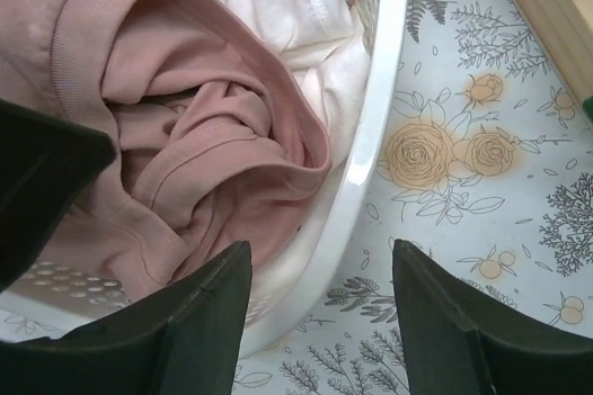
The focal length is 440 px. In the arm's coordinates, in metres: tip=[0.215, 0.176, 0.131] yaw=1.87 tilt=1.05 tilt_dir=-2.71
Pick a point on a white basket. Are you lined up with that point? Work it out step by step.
White basket: at (58, 296)
Spot straight below the gripper: (339, 255)
Offset right in the picture ≈ -0.142 m
Offset up in the picture ≈ -0.021 m
Picture right, in the arm's axes = (cos(yaw), sin(yaw)) = (cos(1.87), sin(1.87)) = (-0.295, 0.956)
Picture up, in the arm's axes = (-sin(yaw), cos(yaw)) = (-0.956, -0.295)
Move = offset right × picture right + offset up × picture up = -0.142 × (-0.295, 0.956) + (-0.021) × (-0.956, -0.295) = (0.062, -0.130) m
Target = tip + move = (0.215, 0.176) + (0.062, -0.130) = (0.277, 0.046) m
Length of the move = √(0.062² + (-0.130)²) = 0.144 m
Lined up (within 0.02 m)? 0.144 ≥ 0.02, so no
